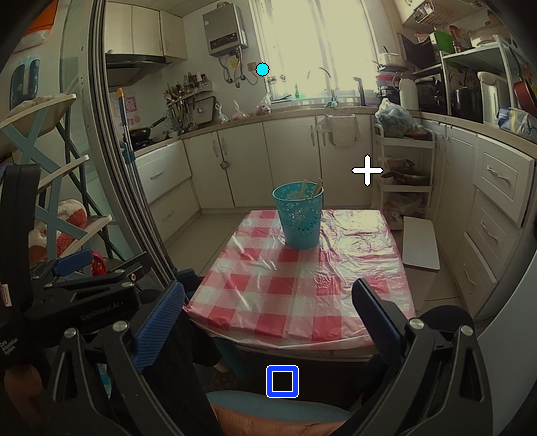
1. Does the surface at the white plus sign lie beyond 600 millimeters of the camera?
yes
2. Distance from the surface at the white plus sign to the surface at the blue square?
1326 millimeters
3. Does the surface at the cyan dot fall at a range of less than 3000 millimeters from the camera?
yes
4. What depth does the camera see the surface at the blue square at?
601 millimeters
